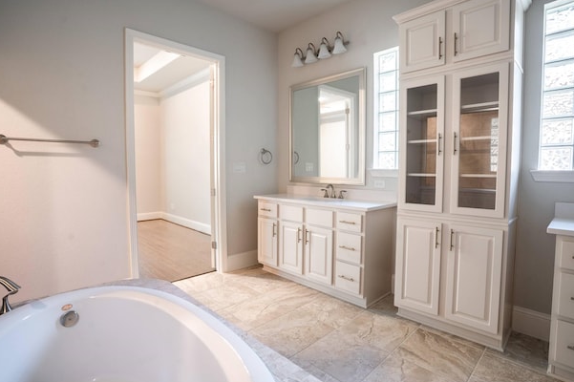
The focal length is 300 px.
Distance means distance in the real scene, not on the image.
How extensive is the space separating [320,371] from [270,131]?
107 inches

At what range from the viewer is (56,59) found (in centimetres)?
230

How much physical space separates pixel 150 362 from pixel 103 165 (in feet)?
5.81

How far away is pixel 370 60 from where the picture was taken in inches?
112

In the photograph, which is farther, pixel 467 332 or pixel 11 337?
pixel 467 332

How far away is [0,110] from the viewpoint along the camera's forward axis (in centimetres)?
210

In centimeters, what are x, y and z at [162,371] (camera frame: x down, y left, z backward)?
(78, 54, -133)

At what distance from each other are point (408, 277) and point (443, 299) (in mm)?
268

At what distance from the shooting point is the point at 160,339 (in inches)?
52.4

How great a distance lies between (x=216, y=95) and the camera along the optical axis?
3.27m

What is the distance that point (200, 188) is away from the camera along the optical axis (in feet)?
17.6

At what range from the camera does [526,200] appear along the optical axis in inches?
81.0

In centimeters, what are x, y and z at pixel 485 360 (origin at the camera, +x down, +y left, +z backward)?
(103, -121, -180)

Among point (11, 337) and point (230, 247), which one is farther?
point (230, 247)

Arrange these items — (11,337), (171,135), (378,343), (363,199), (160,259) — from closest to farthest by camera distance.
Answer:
1. (11,337)
2. (378,343)
3. (363,199)
4. (160,259)
5. (171,135)

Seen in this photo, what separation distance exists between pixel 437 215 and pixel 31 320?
7.60 ft

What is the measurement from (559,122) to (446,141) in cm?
75

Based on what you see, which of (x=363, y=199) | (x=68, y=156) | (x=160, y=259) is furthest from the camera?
(x=160, y=259)

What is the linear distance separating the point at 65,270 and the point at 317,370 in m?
2.05

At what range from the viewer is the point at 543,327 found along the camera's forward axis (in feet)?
6.63

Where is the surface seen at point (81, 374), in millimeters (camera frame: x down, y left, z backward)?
(839, 936, -1401)

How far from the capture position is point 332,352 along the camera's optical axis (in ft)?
6.22

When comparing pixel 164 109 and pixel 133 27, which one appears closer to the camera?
pixel 133 27
